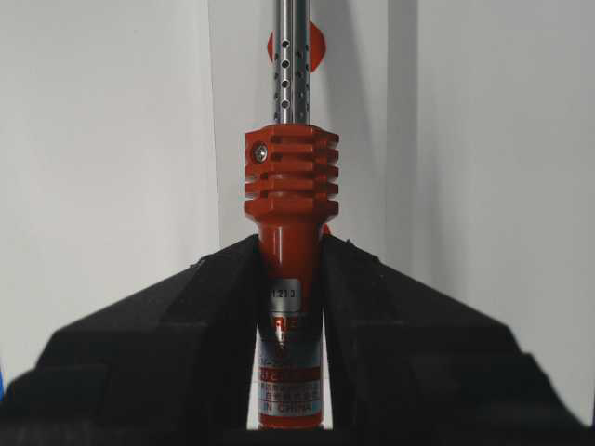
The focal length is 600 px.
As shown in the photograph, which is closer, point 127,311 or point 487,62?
point 127,311

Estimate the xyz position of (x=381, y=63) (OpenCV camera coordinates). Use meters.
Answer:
(0.030, -0.058, 0.208)

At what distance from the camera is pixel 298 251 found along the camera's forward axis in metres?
0.147

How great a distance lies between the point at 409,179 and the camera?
0.223 metres

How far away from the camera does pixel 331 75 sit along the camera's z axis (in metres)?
0.203

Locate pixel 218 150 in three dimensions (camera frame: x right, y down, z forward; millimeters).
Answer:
(-26, -28, 208)

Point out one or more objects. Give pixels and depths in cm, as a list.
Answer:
- iron (290, 185): 14.5 cm

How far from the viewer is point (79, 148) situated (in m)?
0.217

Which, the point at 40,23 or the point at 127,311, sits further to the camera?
the point at 40,23

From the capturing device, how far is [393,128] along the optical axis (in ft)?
0.718

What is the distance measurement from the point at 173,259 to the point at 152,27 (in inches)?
3.27

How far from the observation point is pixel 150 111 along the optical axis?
215 mm

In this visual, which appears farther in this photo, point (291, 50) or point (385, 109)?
point (385, 109)

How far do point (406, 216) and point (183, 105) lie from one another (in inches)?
3.58

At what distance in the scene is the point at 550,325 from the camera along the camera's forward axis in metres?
0.236

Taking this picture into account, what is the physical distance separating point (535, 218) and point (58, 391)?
0.199 m

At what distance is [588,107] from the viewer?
221 millimetres

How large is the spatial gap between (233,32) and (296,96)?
0.060 m
